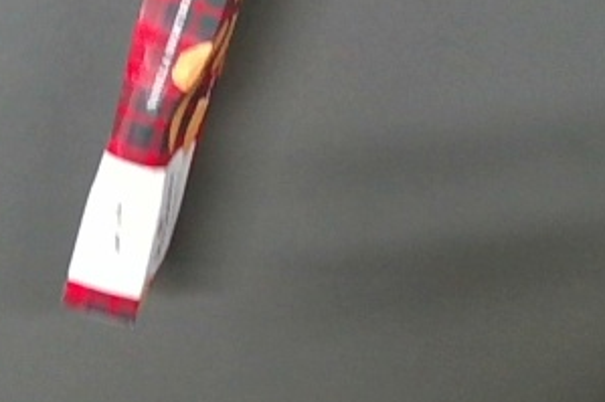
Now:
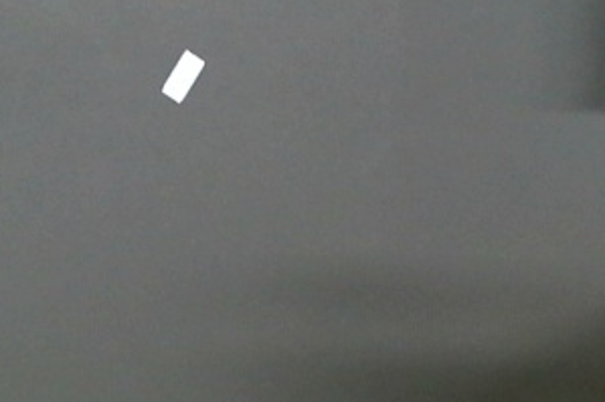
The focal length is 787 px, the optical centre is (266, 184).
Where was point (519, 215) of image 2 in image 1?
[599, 204]
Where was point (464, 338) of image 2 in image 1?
[554, 355]
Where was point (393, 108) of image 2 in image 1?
[426, 106]
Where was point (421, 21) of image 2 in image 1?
out of view
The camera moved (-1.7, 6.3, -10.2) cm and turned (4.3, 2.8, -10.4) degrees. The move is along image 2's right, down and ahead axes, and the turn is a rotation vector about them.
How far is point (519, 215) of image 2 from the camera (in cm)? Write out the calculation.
In image 1: (599, 204)
Lens distortion: small
Without the rotation = (599, 204) rotated by (-4.3, -2.8, 10.4) degrees = (543, 318)
Disparity in y = 318 - 215 = 103 px
Pixels from centre = 318 - 184 = 134 px
Depth = (focal length * move down - pixels from centre * move ahead) / disparity = (787 * 6.3 - 134 * (-10.2)) / 103 = (4958.1 - (-1366.8)) / 103 = 6324.9 / 103 = 61.4 cm
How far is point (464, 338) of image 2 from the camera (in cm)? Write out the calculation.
In image 1: (554, 355)
Lens distortion: small
Without the rotation = (554, 355) rotated by (-4.3, -2.8, 10.4) degrees = (476, 461)
Disparity in y = 461 - 338 = 123 px
Pixels from centre = 461 - 184 = 277 px
Depth = (focal length * move down - pixels from centre * move ahead) / disparity = (787 * 6.3 - 277 * (-10.2)) / 123 = (4958.1 - (-2825.4)) / 123 = 7783.5 / 123 = 63.3 cm
